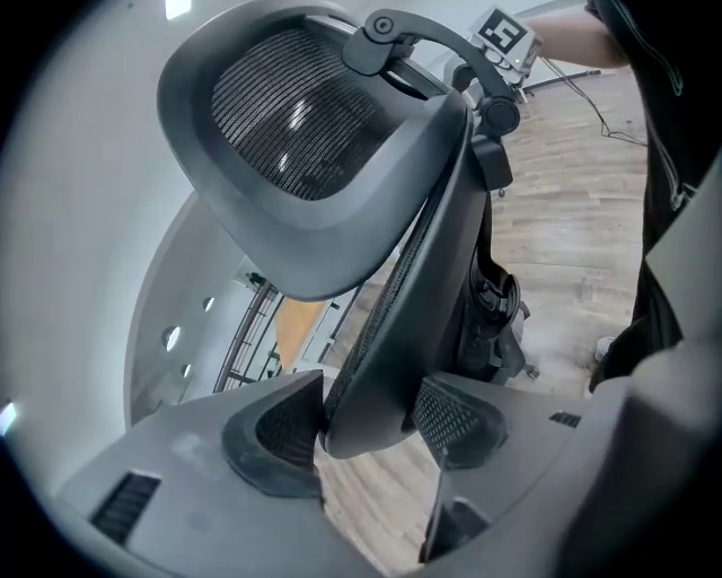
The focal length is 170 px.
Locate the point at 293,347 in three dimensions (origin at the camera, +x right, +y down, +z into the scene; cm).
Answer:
(-40.9, 35.2, 94.0)

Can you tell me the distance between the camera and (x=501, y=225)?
107.6 centimetres

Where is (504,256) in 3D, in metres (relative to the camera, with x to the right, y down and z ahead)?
(0.981, -0.216, 0.965)

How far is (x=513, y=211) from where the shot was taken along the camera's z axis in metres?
1.027

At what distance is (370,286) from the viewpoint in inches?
79.95

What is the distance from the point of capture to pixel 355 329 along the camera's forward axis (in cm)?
181.8

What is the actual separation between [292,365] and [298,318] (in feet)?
1.159

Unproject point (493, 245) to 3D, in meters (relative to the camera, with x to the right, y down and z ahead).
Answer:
(0.974, -0.317, 1.066)

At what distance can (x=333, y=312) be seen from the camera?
2221 mm

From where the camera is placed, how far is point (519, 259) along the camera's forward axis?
87.5 cm

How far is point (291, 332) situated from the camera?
3.573 feet

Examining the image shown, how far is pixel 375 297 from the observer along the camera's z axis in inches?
72.33

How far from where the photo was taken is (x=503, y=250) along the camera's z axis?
0.988 m
